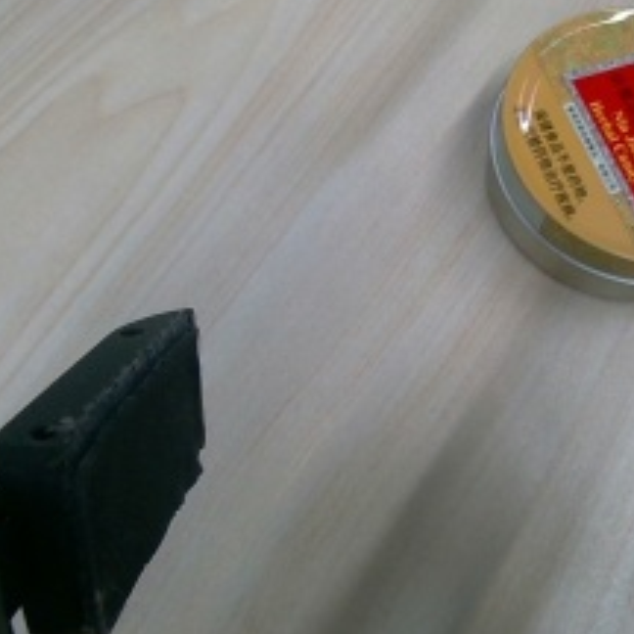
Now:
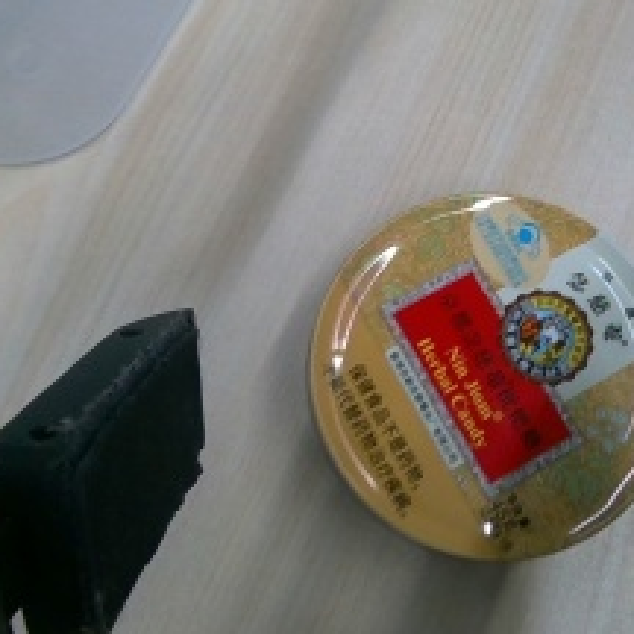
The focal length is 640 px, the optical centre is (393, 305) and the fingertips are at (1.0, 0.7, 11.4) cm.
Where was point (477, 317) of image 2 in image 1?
out of view
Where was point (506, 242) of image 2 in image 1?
out of view
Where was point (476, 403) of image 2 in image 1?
out of view
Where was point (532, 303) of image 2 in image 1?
out of view
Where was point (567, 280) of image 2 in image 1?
out of view
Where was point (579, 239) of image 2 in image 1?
out of view
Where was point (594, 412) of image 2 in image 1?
out of view
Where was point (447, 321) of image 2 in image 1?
[615, 92]
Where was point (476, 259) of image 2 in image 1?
out of view
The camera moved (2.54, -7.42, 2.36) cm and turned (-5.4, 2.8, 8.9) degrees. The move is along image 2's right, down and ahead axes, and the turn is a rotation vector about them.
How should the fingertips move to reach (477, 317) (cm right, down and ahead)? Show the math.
Same point in image 1: out of view, so can't triangulate
Depth ~ 12.3 cm
Right of the camera = (x - centre x) * depth / focal length = (477 - 393) * 12.3 / 640 = 1.6 cm
Down from the camera = (y - centre y) * depth / focal length = (317 - 305) * 12.3 / 640 = 0.2 cm
From the fingertips = (right, down, depth) - fingertips = (1.6, 0.2, 12.3) - (1.0, 0.7, 11.4) = (0.6, -0.5, 0.9) cm
Is that point where the fingertips would close? maybe
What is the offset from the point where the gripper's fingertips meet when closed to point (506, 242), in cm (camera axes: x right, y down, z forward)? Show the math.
Same point in image 1: out of view, so can't triangulate
Depth ~ 12.7 cm
Right of the camera = (x - centre x) * depth / focal length = (506 - 393) * 12.7 / 640 = 2.2 cm
Down from the camera = (y - centre y) * depth / focal length = (242 - 305) * 12.7 / 640 = -1.3 cm
From the fingertips = (right, down, depth) - fingertips = (2.2, -1.3, 12.7) - (1.0, 0.7, 11.4) = (1.2, -2.0, 1.3) cm
Is that point where the fingertips would close? no
